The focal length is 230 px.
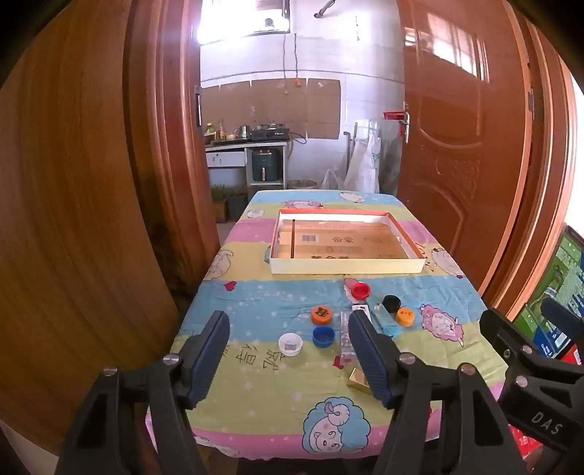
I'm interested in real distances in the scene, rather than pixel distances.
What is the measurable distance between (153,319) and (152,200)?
17.9 cm

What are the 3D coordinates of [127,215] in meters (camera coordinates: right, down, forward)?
(-0.190, -0.046, 0.210)

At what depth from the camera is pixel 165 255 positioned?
0.310 meters

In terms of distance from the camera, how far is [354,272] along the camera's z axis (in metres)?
0.396

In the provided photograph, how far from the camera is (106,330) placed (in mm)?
171

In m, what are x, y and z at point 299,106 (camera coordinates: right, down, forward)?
(0.094, -1.484, 1.883)

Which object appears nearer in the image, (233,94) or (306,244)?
(306,244)

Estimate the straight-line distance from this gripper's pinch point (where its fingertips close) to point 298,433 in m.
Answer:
0.158

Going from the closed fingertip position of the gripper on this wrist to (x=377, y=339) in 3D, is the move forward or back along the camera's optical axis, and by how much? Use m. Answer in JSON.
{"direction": "back", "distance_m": 0.045}

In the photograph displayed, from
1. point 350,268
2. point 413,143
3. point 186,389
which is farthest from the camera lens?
point 413,143

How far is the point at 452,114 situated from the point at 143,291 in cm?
107.7

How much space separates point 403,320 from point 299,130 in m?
2.195

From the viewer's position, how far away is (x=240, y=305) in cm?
33.6

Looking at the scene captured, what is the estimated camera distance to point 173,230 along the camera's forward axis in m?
0.328

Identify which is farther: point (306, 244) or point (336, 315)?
point (306, 244)

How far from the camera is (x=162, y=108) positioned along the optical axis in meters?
0.230

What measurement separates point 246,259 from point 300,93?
2127mm

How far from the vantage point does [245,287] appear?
1.224 feet

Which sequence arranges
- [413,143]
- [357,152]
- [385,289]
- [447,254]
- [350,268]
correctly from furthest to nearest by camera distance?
[357,152]
[413,143]
[447,254]
[350,268]
[385,289]

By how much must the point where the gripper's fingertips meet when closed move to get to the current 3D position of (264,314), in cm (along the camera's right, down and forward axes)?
(-3.8, 5.2, 19.3)

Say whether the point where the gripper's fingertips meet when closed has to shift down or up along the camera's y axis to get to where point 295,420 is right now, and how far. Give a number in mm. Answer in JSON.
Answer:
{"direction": "down", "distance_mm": 141}

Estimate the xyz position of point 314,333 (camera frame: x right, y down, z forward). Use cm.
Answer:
(3.2, 10.4, 28.4)

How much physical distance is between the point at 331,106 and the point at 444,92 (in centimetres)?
154.6

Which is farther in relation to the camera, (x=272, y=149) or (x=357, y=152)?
(x=272, y=149)

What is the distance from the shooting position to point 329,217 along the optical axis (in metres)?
0.575

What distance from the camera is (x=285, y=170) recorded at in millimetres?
1865

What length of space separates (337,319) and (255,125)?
7.360 feet
